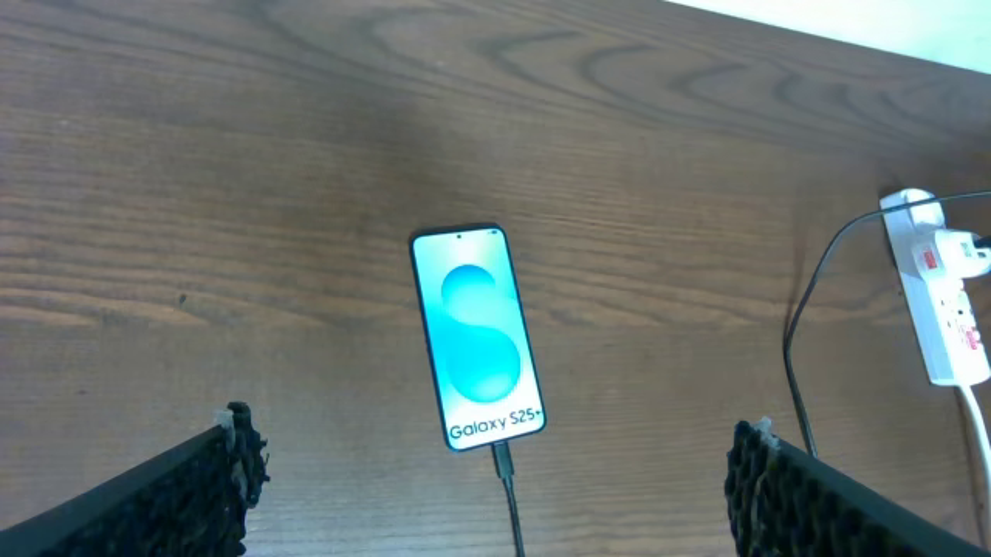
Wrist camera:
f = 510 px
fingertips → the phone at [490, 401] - 0.267 metres
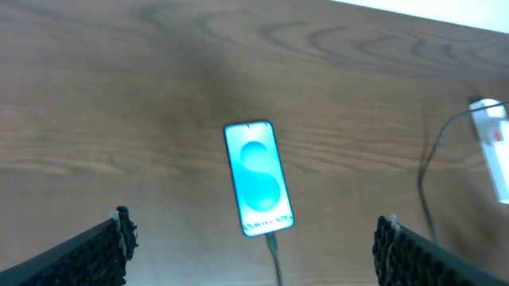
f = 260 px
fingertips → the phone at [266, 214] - 0.270 metres
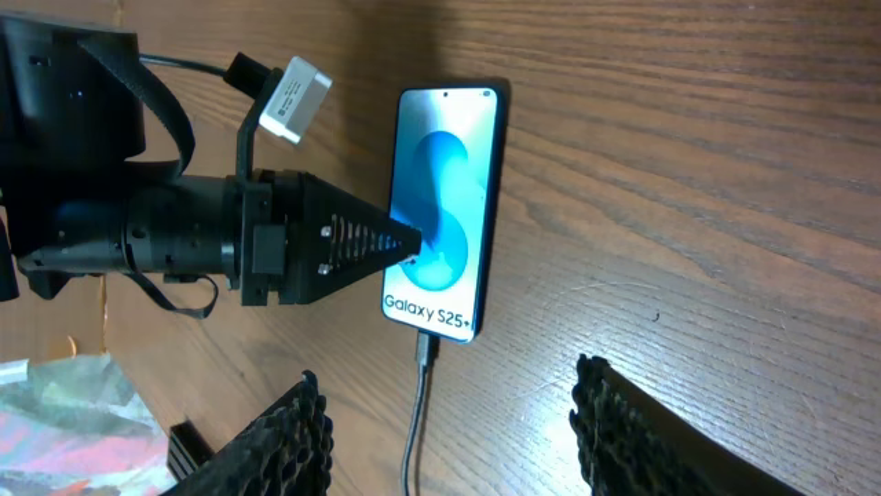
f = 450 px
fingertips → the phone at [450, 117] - 0.216 metres
